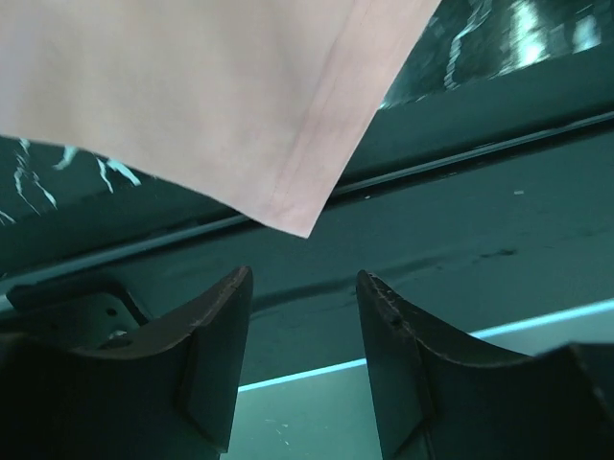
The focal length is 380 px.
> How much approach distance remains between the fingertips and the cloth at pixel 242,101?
about 7.6 centimeters
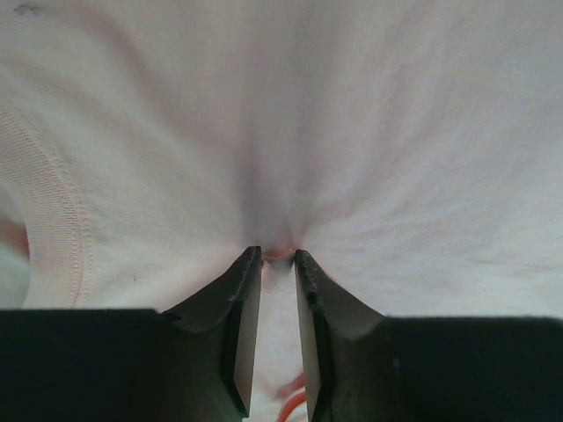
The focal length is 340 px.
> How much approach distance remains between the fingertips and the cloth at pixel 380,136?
about 2.7 centimeters
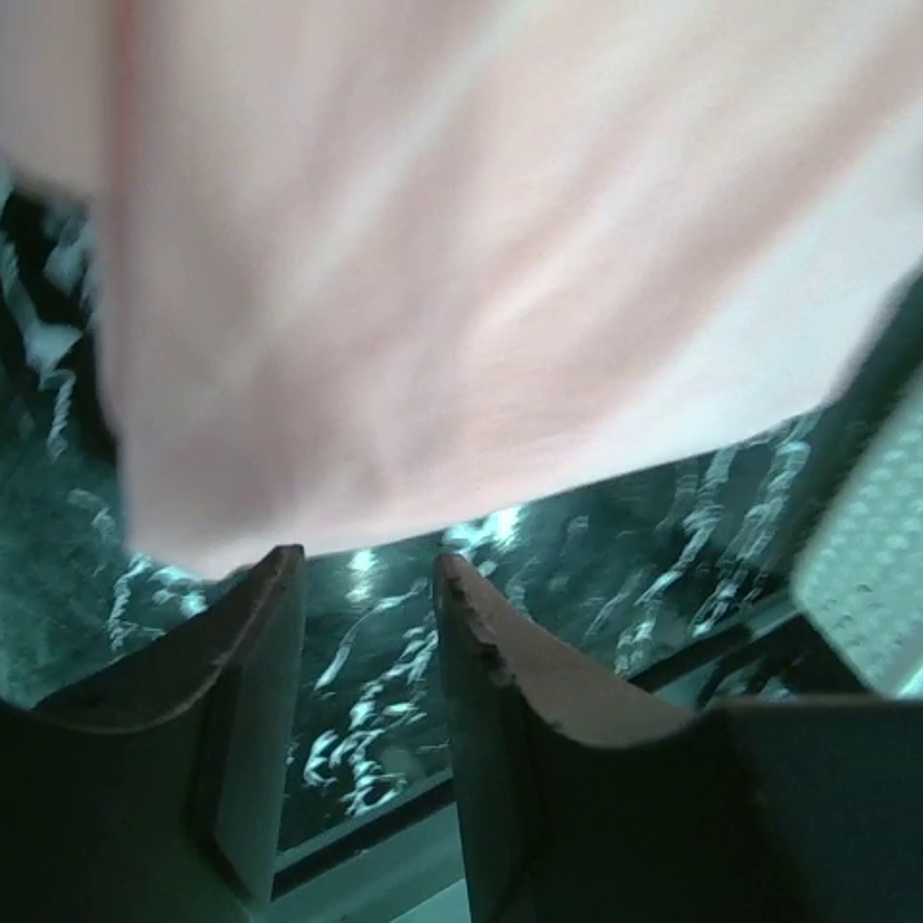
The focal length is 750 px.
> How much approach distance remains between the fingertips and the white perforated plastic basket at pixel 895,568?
about 11.3 centimeters
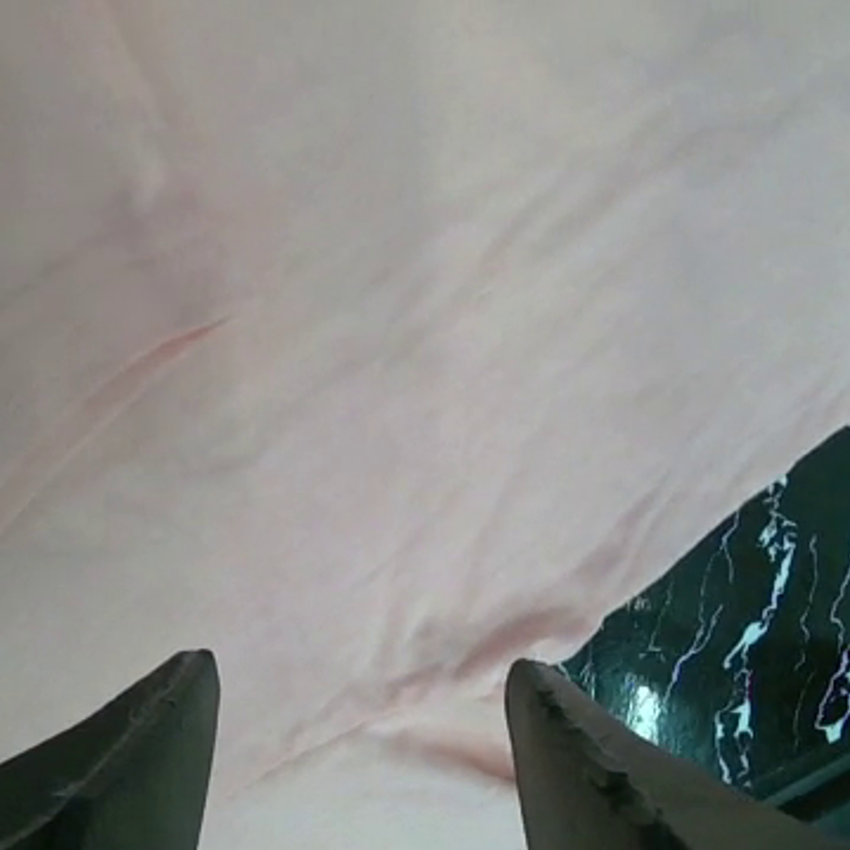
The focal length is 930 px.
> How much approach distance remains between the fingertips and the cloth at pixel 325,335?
about 9.1 centimeters
